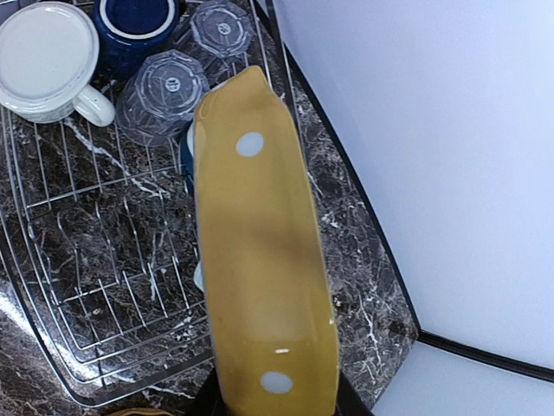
> From this vantage point, how far off is the spot at (127, 367)?
0.324m
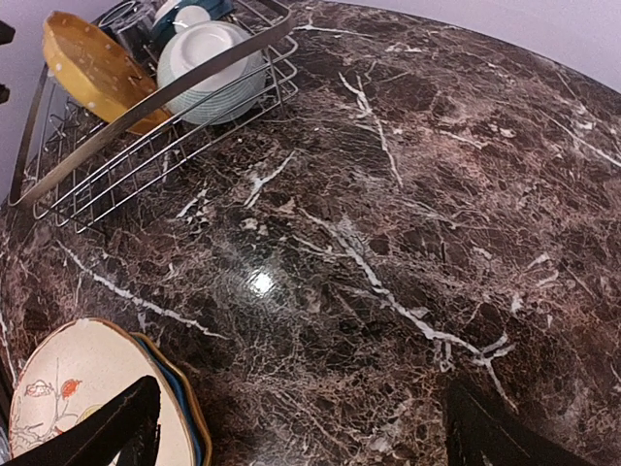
> From this vantage point, how far off is the spot at (160, 140)?
0.369m
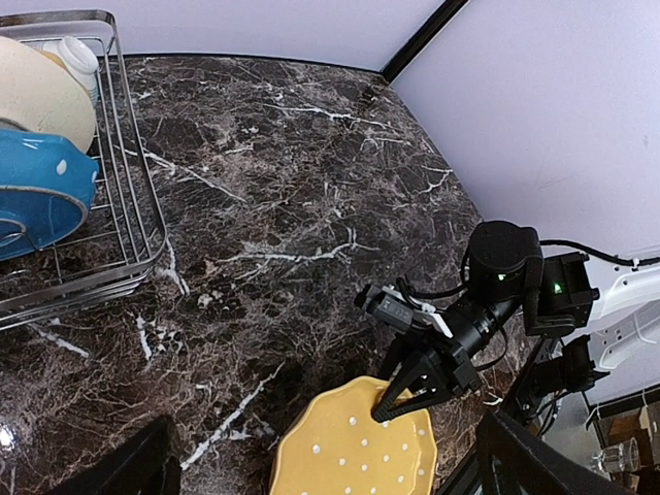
> From this vantage point, how far off is the spot at (486, 395)?
0.467m
